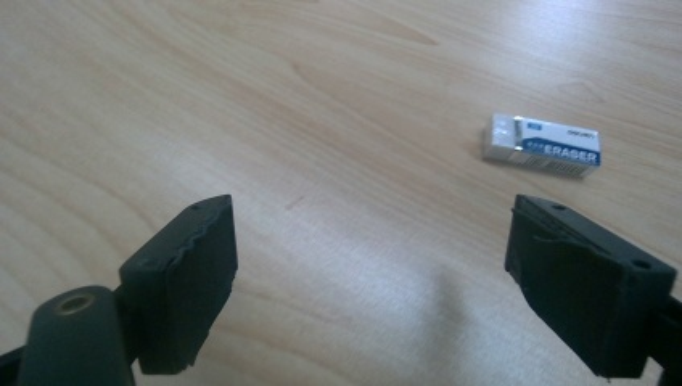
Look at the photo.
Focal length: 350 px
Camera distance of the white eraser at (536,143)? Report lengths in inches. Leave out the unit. 5.5
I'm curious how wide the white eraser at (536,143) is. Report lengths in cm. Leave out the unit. 1.9
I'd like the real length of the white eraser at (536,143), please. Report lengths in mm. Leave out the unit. 44
